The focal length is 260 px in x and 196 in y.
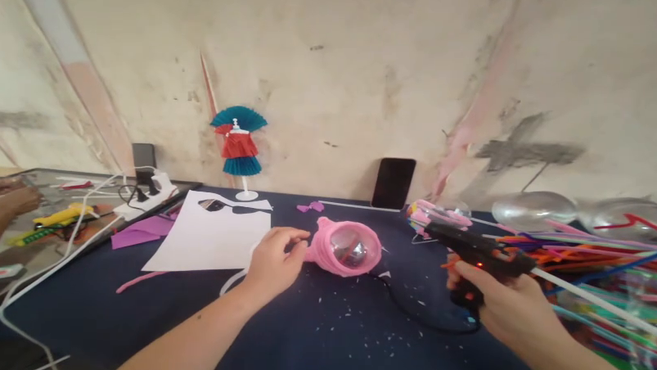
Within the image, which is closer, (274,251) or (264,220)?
(274,251)

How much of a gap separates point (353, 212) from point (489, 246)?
1.122ft

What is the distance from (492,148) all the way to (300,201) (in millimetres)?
420

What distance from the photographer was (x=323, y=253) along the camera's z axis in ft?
1.217

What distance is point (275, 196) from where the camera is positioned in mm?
683

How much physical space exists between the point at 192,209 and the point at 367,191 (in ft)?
1.422

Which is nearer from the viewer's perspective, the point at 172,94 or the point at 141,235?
the point at 141,235

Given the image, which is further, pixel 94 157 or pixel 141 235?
pixel 94 157

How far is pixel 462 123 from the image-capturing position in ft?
1.831

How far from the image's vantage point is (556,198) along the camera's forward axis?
1.843 ft

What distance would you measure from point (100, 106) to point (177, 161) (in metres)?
0.274

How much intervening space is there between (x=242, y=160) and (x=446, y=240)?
1.542ft

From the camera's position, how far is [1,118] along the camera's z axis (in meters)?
0.717

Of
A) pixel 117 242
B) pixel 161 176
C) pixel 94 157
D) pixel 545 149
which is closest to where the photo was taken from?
pixel 117 242

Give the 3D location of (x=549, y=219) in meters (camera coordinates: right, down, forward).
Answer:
(0.391, 0.088, 0.533)

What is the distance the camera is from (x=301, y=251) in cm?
32.3

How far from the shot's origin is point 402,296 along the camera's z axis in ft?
1.233

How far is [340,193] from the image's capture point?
67.9cm

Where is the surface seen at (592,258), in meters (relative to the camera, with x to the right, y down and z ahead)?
(0.370, 0.142, 0.423)

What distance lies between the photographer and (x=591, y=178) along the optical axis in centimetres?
58.2

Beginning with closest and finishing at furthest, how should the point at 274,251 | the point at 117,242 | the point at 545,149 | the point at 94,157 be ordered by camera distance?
the point at 274,251, the point at 117,242, the point at 545,149, the point at 94,157

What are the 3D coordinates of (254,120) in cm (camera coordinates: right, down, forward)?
(-16.5, -18.7, 57.0)

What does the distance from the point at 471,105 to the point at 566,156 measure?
0.222 metres
